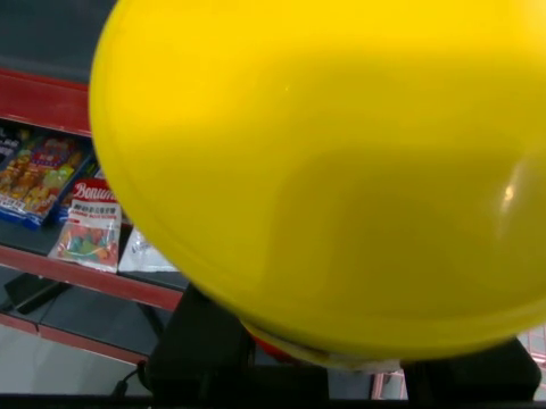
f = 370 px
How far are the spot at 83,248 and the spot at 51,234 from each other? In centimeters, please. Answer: Roughly 7.7 cm
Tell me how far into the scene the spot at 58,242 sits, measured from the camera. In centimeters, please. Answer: Roughly 67.6 cm
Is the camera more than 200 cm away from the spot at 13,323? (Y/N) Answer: N
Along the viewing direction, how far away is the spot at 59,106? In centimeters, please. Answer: Roughly 29.7 cm
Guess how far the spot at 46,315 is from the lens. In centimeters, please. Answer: Roughly 102.4 cm
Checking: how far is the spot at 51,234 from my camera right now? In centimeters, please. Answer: Roughly 69.1 cm
